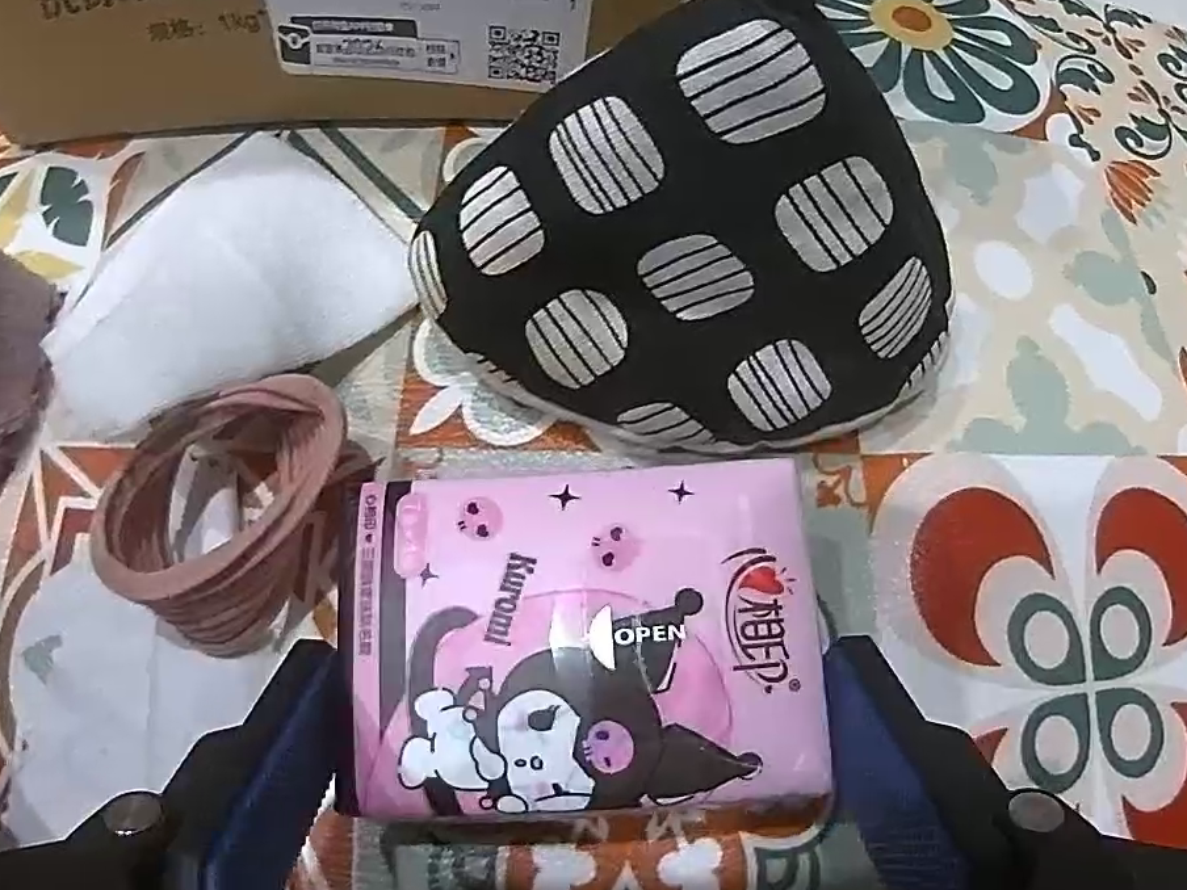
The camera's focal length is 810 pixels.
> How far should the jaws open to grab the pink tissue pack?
approx. 6.9 cm
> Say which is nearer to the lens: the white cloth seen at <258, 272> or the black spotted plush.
the black spotted plush
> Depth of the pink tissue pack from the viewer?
approx. 11.2 cm
